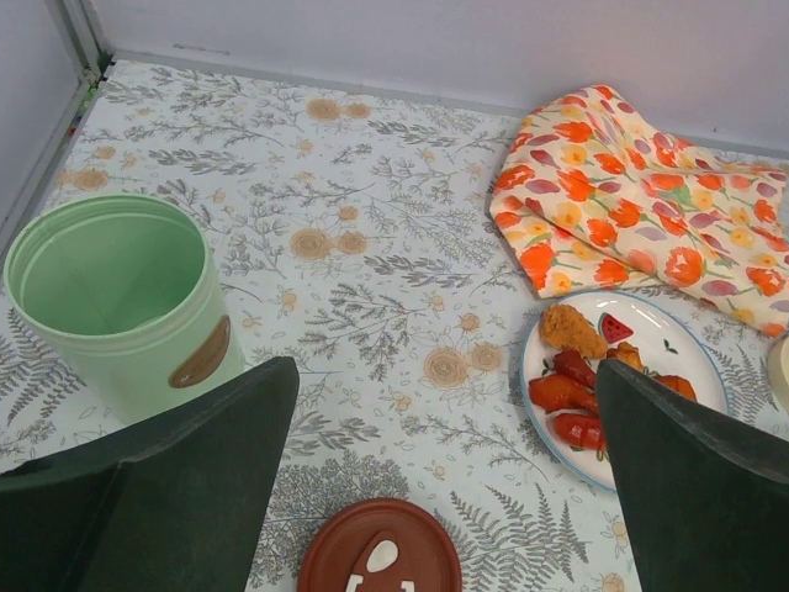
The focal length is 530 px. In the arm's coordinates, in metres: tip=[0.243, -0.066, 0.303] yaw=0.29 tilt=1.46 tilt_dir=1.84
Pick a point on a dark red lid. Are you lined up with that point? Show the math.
Dark red lid: at (377, 521)
Going straight down, the gripper lands at: (380, 539)
Gap right in the image: about -0.003 m
Gap up in the image: about 0.014 m
Image right, in the arm's axes = (cos(yaw), sin(yaw)) = (cos(0.29), sin(0.29)) = (0.958, 0.286)
Image up, in the arm's axes = (-sin(yaw), cos(yaw)) = (-0.286, 0.958)
Move = gap right * image right + gap up * image up = -0.003 * (0.958, 0.286) + 0.014 * (-0.286, 0.958) = (-0.007, 0.013) m
Goal = tip + move = (0.243, -0.066) + (-0.007, 0.013) = (0.236, -0.053) m
Distance to move = sqrt((-0.007)^2 + 0.013^2) = 0.015 m
Lined up (within 0.02 m)? 0.015 < 0.02, so yes
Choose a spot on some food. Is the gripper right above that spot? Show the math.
Food: at (566, 332)
Going straight down, the gripper lands at: (380, 539)
Gap right in the image: about 0.155 m
Gap up in the image: about 0.178 m
Image right, in the arm's axes = (cos(yaw), sin(yaw)) = (cos(0.29), sin(0.29)) = (0.958, 0.286)
Image up, in the arm's axes = (-sin(yaw), cos(yaw)) = (-0.286, 0.958)
Move = gap right * image right + gap up * image up = 0.155 * (0.958, 0.286) + 0.178 * (-0.286, 0.958) = (0.098, 0.215) m
Goal = tip + move = (0.243, -0.066) + (0.098, 0.215) = (0.341, 0.149) m
Distance to move = sqrt(0.098^2 + 0.215^2) = 0.236 m
Lined up (within 0.02 m)? 0.236 >= 0.02, so no
